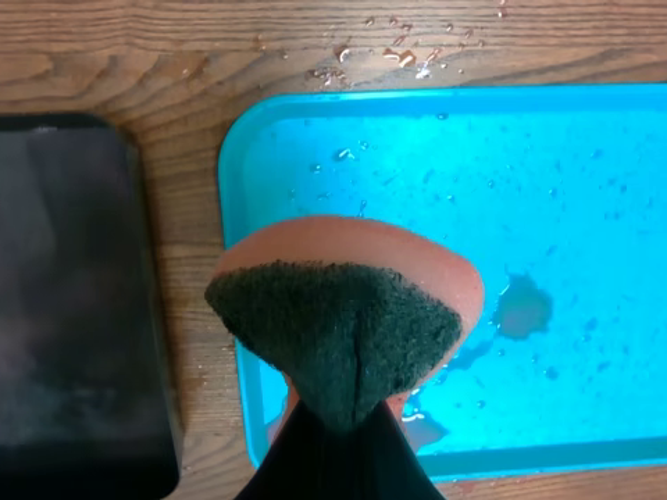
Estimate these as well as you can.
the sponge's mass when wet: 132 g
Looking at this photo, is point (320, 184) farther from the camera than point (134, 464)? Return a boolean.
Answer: False
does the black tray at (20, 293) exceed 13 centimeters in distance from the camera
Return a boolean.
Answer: True
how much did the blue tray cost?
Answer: i can't tell the blue tray's price from the photo.
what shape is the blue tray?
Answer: it looks like a rectangle with rounded corners.
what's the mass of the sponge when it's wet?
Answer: 132 g
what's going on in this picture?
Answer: a black gripper is holding a folded sponge with a dark green scrubby side over a wet blue tray on a wooden surface, with a black object off to the left.
